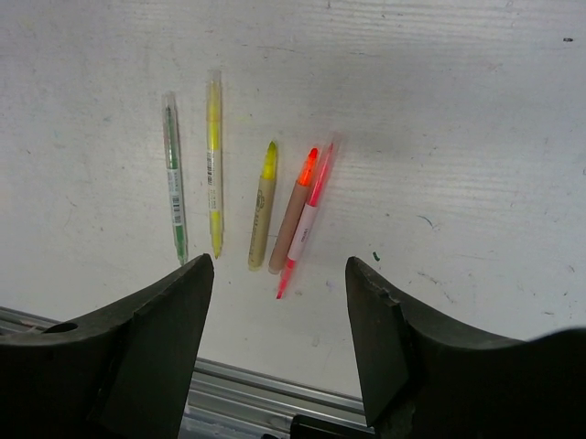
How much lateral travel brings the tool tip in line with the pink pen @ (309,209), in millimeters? right by 18
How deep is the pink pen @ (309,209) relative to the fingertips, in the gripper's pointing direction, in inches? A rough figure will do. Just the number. 3
